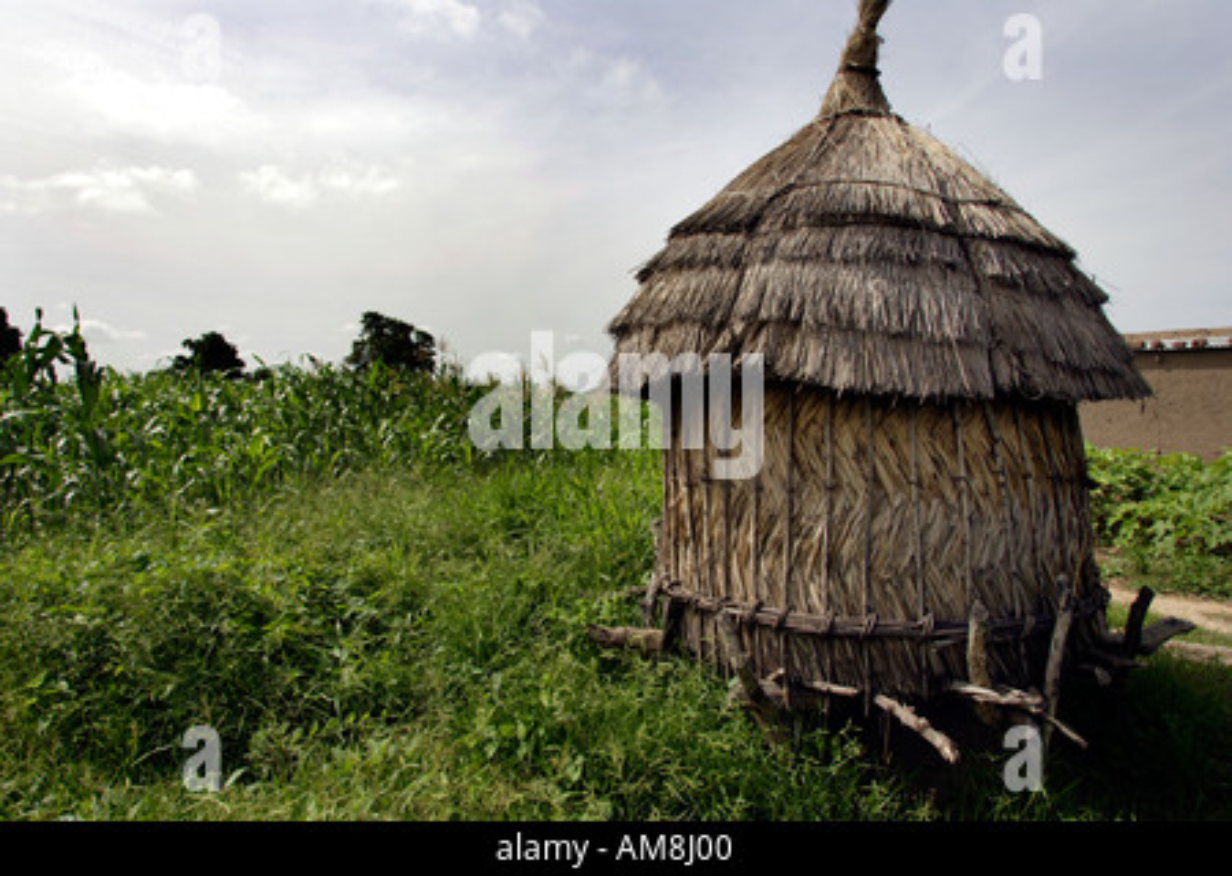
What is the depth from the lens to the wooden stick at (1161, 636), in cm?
386.5
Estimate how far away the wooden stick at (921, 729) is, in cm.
308.6
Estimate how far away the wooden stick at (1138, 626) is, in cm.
376.2
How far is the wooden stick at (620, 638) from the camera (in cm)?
391.3
